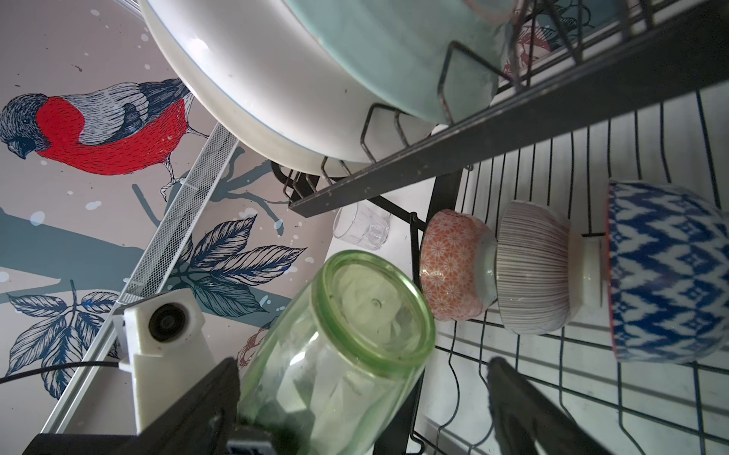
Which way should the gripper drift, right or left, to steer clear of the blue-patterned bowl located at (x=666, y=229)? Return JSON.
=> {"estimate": "left"}
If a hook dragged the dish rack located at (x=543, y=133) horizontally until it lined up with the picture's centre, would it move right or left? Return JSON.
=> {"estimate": "left"}
